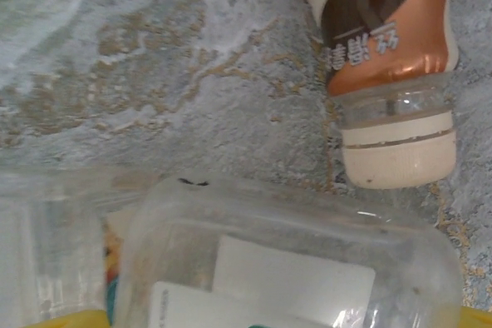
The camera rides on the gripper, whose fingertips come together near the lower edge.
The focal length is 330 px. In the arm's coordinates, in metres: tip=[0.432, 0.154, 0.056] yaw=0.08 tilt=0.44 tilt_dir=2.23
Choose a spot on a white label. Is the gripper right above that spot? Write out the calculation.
White label: pixel (282, 316)
Where the gripper would land: (270, 323)
Gap right in the image ≈ 0.007 m
Gap up in the image ≈ 0.008 m
Image right, in the arm's axes = (cos(yaw), sin(yaw)) = (cos(0.08), sin(0.08)) = (0.997, 0.080)
Image up, in the arm's axes = (-sin(yaw), cos(yaw)) = (-0.080, 0.997)
Move = gap right * image right + gap up * image up = 0.007 * (0.997, 0.080) + 0.008 * (-0.080, 0.997) = (0.006, 0.009) m
New position = tip + move = (0.432, 0.154) + (0.006, 0.009) = (0.438, 0.163) m
Distance to move = sqrt(0.006^2 + 0.009^2) = 0.011 m
Lined up (within 0.02 m)? 0.011 < 0.02, so yes
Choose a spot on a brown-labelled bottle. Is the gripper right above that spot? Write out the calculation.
Brown-labelled bottle: pixel (391, 75)
Where the gripper would land: (270, 323)
Gap right in the image ≈ 0.033 m
Gap up in the image ≈ 0.068 m
Image right, in the arm's axes = (cos(yaw), sin(yaw)) = (cos(0.08), sin(0.08)) = (0.997, 0.080)
Image up, in the arm's axes = (-sin(yaw), cos(yaw)) = (-0.080, 0.997)
Move = gap right * image right + gap up * image up = 0.033 * (0.997, 0.080) + 0.068 * (-0.080, 0.997) = (0.027, 0.070) m
New position = tip + move = (0.432, 0.154) + (0.027, 0.070) = (0.459, 0.224) m
Distance to move = sqrt(0.027^2 + 0.070^2) = 0.075 m
Lined up (within 0.02 m)? 0.075 >= 0.02, so no
